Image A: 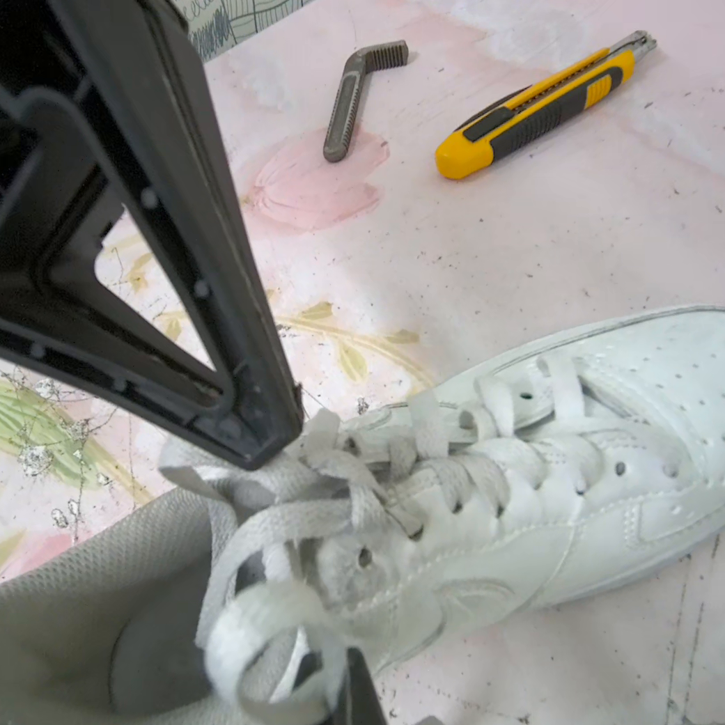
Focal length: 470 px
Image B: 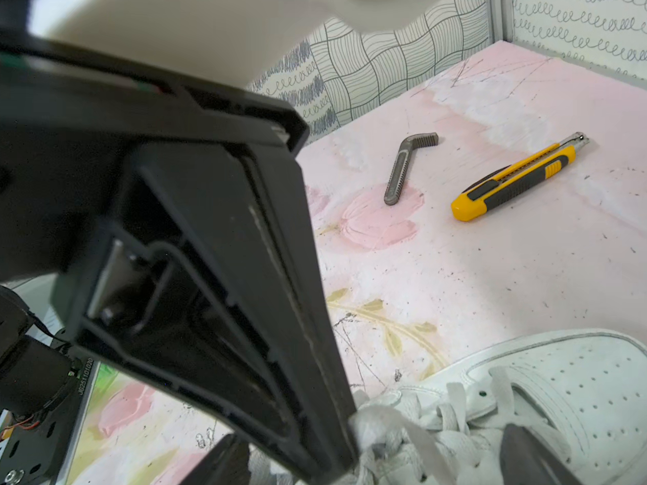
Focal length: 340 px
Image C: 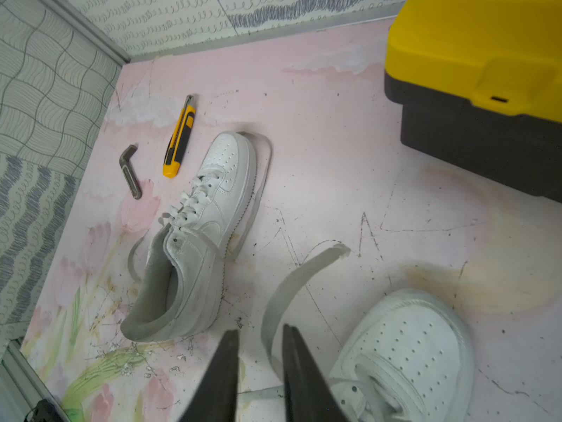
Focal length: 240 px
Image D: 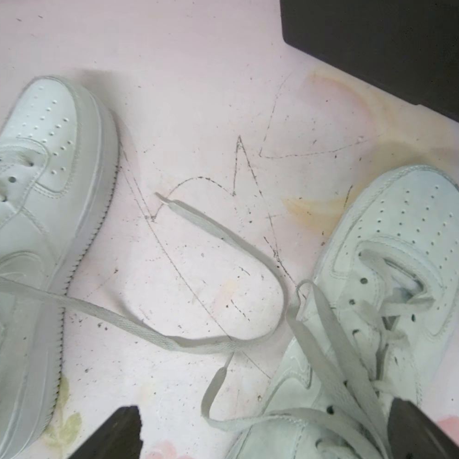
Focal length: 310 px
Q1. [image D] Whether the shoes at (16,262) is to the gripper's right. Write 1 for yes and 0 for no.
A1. 0

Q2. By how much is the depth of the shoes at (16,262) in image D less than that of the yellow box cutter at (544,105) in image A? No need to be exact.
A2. 9 centimeters

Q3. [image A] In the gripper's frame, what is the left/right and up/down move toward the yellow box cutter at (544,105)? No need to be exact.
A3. 13 centimeters to the right; 12 centimeters up

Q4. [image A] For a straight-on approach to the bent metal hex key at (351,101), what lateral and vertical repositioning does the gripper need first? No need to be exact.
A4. 2 centimeters to the right; 12 centimeters up

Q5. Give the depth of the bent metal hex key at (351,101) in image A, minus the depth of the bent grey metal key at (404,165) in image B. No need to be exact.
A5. -8 centimeters

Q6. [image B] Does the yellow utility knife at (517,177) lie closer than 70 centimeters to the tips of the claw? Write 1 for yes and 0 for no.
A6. 1

